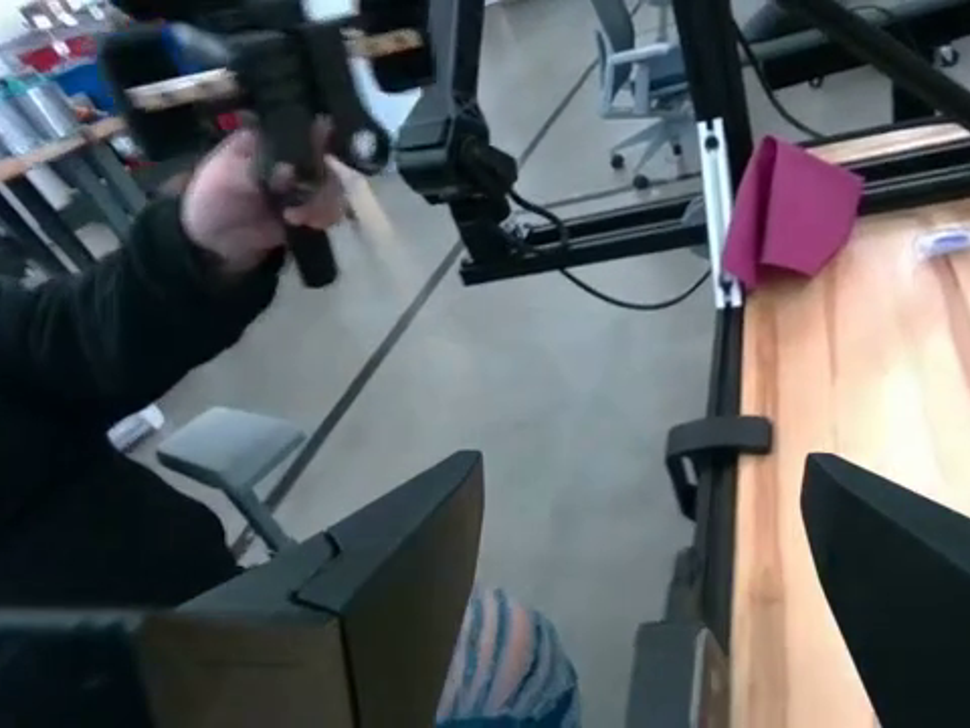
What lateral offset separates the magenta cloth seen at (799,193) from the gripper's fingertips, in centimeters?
That's 14.7 centimeters to the right.

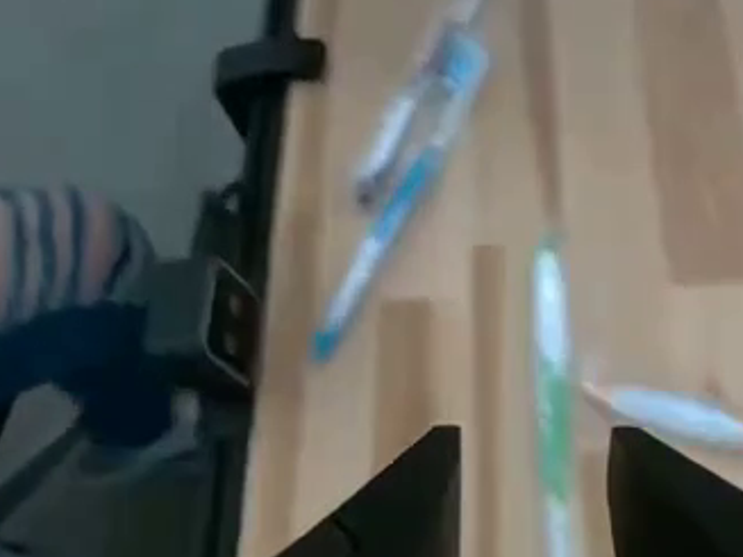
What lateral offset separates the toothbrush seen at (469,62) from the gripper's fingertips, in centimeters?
That's 1.0 centimeters to the left.

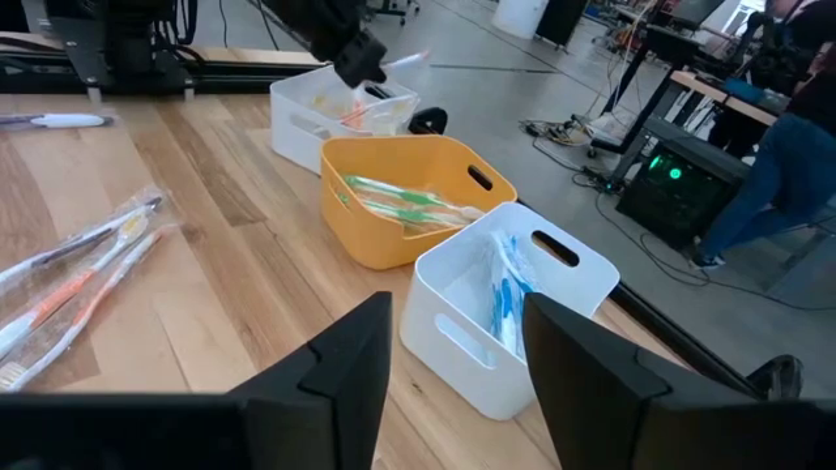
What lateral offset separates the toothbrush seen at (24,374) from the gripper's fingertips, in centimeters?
That's 25.6 centimeters to the left.

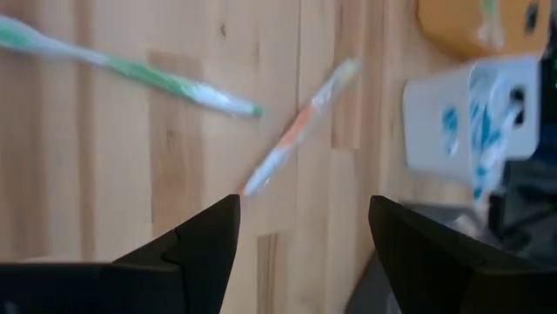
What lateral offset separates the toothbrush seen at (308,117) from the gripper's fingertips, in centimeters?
That's 1.8 centimeters to the right.

